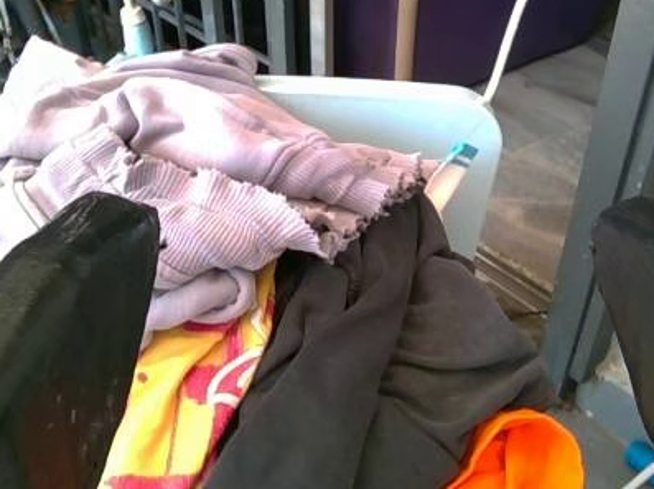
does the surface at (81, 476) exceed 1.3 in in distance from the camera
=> Yep.
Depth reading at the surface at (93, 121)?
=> 13.0 in.
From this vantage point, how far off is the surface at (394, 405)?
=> 11.1 in.
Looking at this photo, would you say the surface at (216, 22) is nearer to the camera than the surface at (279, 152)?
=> Nope.
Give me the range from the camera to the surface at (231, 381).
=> 10.8 in.
